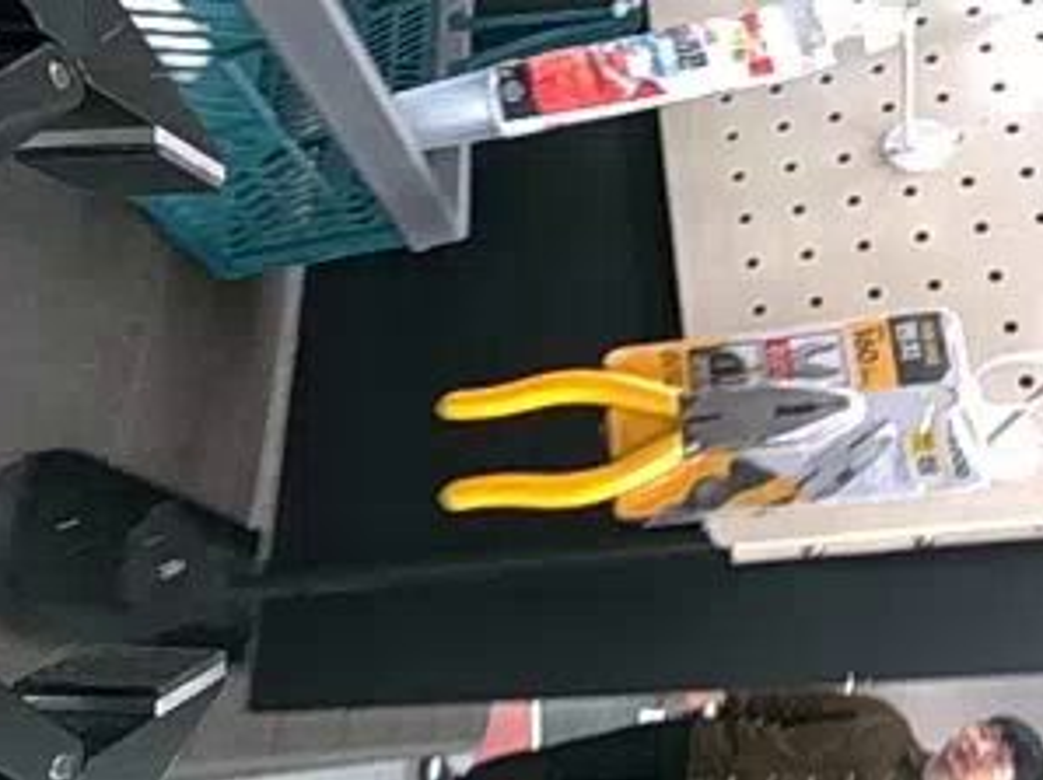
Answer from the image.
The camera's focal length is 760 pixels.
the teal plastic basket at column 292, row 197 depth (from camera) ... 16.6 in
